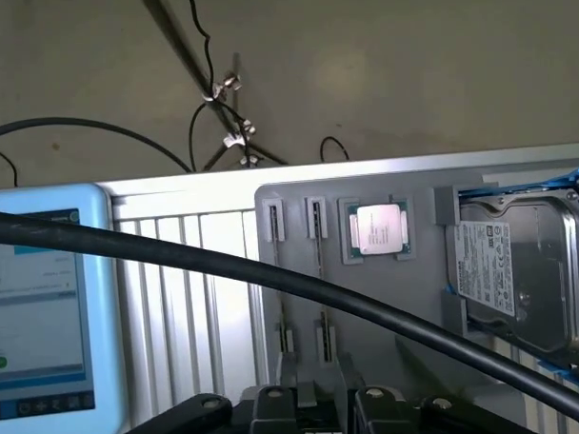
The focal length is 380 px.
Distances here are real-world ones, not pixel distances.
Prompt: Give an estimate of the distance between pixel (124, 63) and pixel (287, 66). Round it.
Response: They're about 0.53 m apart.

Prompt: What's the camera depth reading for the tablet screen seen at (31, 324)? Round it.
Response: The depth is 0.30 m.

Prompt: Where along the depth axis is the hard drive seen at (522, 277), counting from the camera? Round it.
Response: I'd estimate 0.23 m.

Prompt: I'd like the distance from the camera to pixel (59, 145). Round it.
Response: 1.21 m.

Prompt: Measure the processor seen at (378, 228) to pixel (12, 39), straight line. Round it.
Response: Just about 1.45 m.

